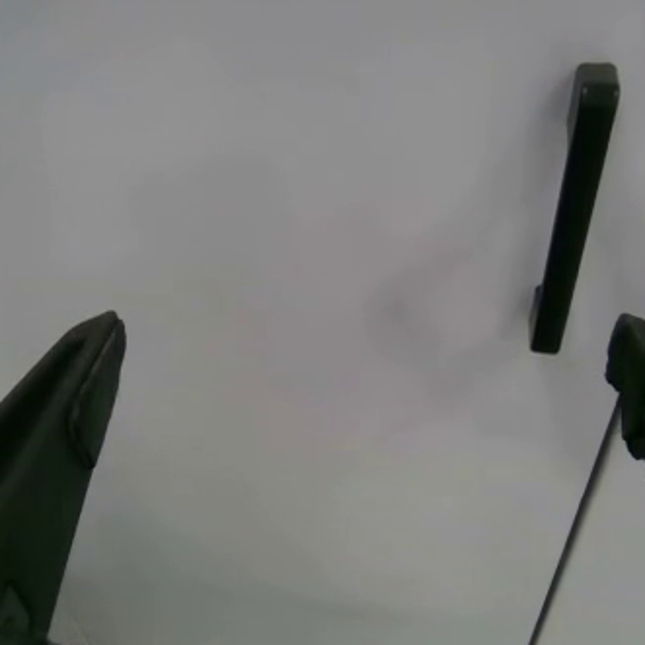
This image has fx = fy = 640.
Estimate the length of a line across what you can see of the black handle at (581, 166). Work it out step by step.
Real size ≈ 10.7 cm
Endpoints: (546, 351), (601, 64)
Apparent size = √((601 − 546)² + (351 − 64)²) = 292 px
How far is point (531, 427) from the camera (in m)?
0.304
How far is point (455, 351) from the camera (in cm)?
29.0
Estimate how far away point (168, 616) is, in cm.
52.5
